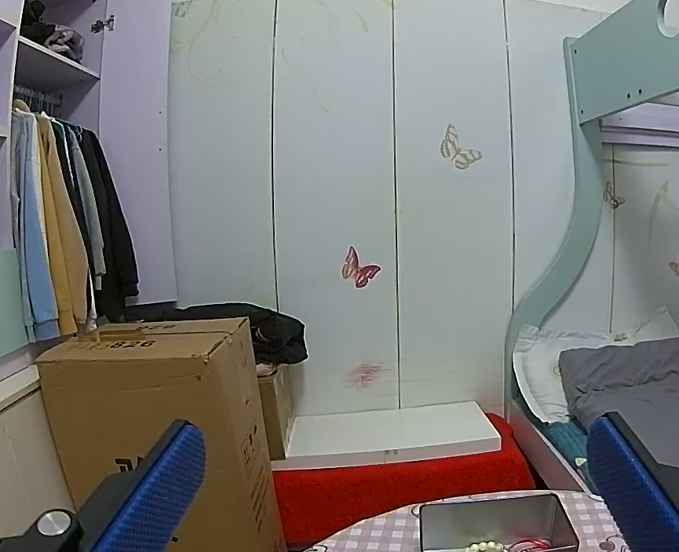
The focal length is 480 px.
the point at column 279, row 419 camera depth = 1.29 metres
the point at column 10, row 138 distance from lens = 0.97 metres
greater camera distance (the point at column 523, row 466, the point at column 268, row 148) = The point at column 268, row 148
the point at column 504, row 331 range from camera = 1.57 metres
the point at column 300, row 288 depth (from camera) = 1.57 metres
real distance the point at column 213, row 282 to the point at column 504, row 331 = 0.99 metres
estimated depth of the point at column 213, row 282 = 1.57 metres
